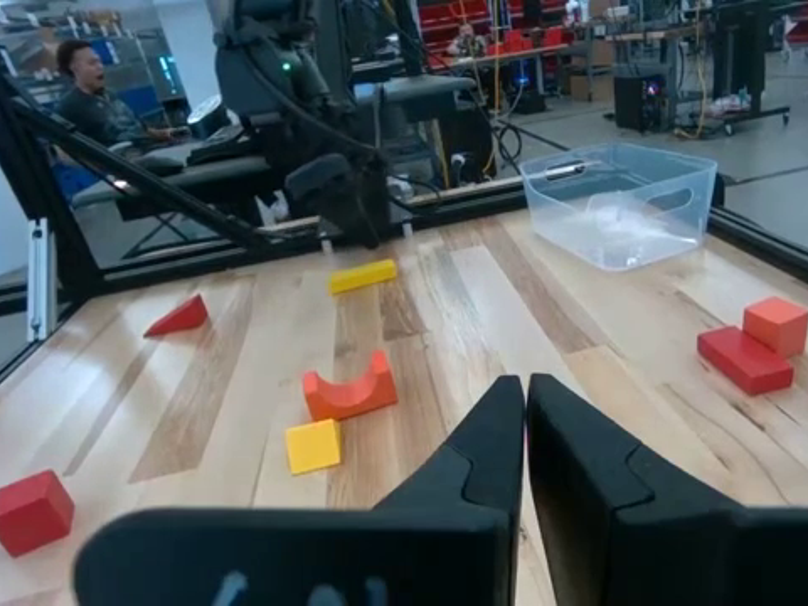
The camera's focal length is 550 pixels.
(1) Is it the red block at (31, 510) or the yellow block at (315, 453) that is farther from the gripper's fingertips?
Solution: the red block
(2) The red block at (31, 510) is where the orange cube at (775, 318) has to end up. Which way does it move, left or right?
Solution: left
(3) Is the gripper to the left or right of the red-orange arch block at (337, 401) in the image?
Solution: right
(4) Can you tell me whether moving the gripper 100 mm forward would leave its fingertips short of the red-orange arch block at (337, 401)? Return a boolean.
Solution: true
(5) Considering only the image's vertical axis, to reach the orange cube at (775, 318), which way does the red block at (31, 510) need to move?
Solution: up
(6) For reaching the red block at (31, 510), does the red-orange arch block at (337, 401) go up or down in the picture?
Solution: down
